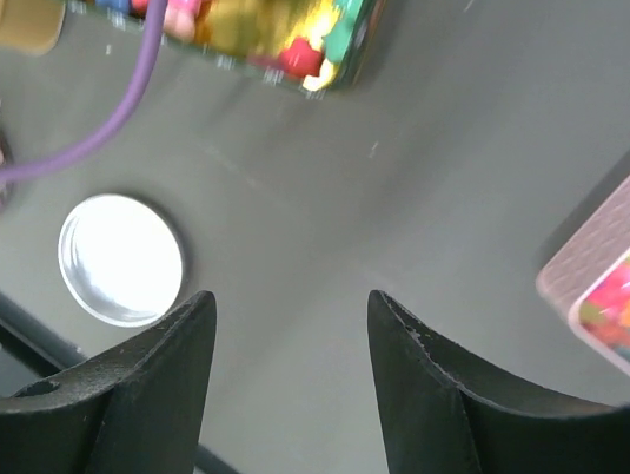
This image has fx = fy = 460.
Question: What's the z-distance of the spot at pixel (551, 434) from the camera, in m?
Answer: About 0.044 meters

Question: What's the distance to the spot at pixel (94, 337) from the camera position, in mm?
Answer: About 324 millimeters

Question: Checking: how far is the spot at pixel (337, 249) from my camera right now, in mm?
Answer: About 277 millimeters

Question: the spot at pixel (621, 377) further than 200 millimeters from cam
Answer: Yes

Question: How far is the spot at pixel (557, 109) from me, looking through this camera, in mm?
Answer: About 239 millimeters

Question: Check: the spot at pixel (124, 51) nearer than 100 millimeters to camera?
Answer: No

